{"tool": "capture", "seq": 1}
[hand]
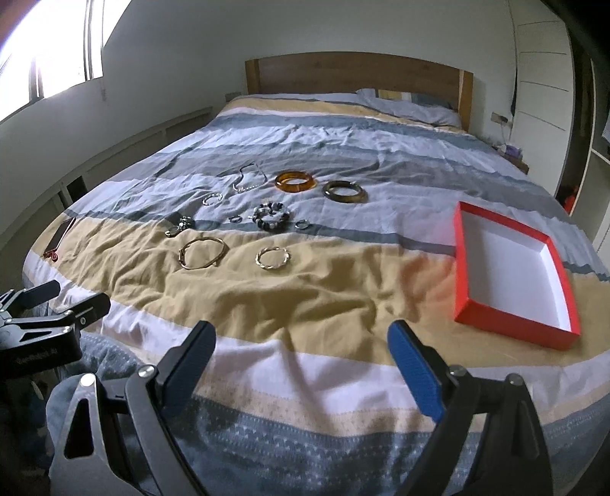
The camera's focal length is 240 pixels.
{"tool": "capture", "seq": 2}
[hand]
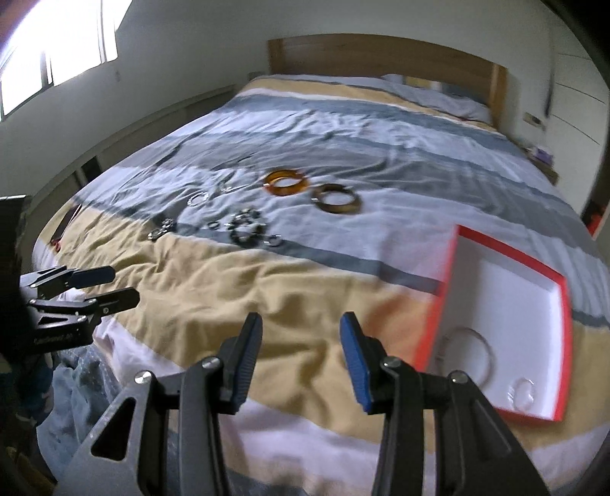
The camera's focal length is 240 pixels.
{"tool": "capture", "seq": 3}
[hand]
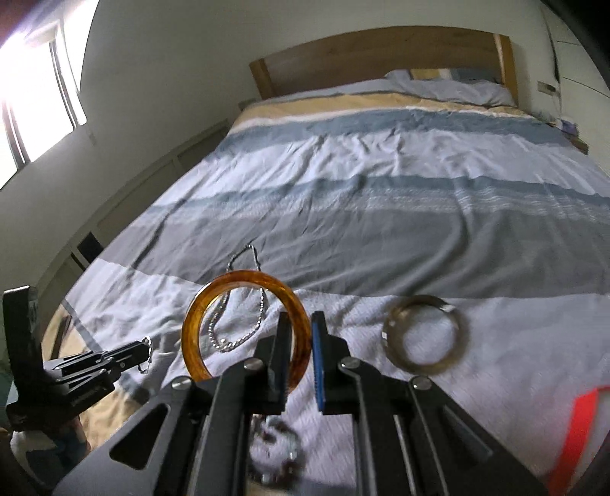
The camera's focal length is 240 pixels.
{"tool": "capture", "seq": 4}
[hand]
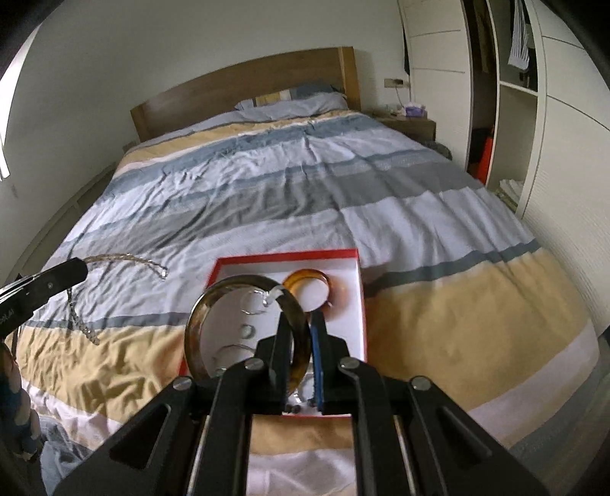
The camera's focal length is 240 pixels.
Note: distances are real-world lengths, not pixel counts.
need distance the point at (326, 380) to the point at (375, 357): roughly 7.1 in
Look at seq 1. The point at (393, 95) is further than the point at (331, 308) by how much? roughly 43.3 in
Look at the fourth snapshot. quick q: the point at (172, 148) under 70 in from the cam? yes
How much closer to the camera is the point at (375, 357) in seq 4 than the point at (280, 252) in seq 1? 2.4 in
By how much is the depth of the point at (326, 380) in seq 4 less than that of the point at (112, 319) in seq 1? 5.7 in
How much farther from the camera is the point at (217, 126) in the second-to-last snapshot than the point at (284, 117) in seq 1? 21.4 in
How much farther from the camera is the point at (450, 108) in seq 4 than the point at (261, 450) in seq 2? 36.8 in
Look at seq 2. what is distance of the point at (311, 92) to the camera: roughly 45.1 in
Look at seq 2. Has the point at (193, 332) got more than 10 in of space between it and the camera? no
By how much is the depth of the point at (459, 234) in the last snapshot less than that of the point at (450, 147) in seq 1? 15.4 in
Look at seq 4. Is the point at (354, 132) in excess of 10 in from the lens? yes
